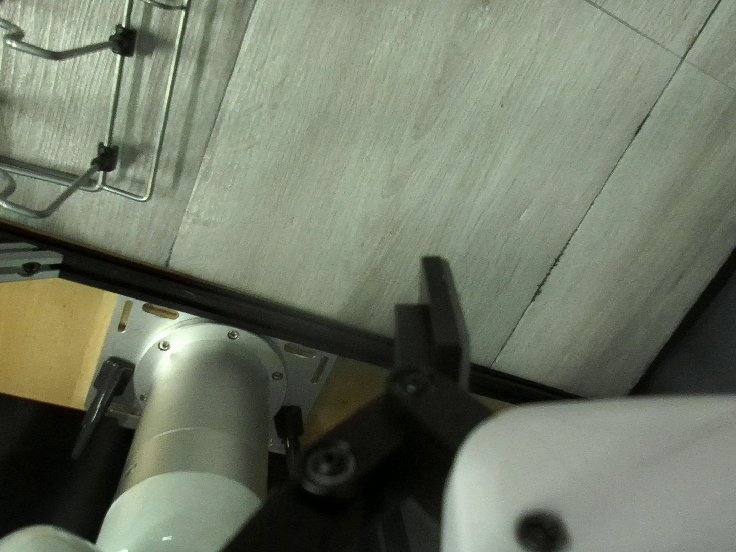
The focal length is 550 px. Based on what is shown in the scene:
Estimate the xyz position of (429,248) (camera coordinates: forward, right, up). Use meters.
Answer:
(0.461, 0.051, 0.023)

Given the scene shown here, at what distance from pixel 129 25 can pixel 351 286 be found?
24.5cm

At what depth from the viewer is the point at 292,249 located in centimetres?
44.5

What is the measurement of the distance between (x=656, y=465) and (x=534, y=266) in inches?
16.72

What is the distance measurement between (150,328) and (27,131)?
0.169 m

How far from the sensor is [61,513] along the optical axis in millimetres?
223

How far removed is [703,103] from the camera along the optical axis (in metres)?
0.437

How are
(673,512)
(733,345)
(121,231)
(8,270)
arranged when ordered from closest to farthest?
(673,512)
(8,270)
(121,231)
(733,345)

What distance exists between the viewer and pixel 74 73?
0.367 m

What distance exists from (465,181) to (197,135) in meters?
0.204

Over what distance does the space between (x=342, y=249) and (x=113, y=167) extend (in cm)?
17.6

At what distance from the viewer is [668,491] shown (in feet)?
0.231

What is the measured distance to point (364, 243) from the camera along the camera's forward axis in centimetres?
45.1

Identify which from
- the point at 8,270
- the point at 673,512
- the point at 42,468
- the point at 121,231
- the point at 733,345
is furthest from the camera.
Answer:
the point at 733,345

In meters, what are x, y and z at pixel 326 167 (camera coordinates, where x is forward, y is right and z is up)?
(0.419, -0.031, 0.082)

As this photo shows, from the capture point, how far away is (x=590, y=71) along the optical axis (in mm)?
413

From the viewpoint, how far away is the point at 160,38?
0.364 metres

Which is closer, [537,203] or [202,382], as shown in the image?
[202,382]

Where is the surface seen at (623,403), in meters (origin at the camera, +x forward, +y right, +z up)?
(0.083, 0.039, -0.019)

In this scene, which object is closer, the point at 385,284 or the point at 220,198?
the point at 220,198

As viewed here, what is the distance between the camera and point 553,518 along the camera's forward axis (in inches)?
2.76

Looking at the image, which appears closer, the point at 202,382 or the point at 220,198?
the point at 202,382

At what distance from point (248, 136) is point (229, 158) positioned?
0.021 metres
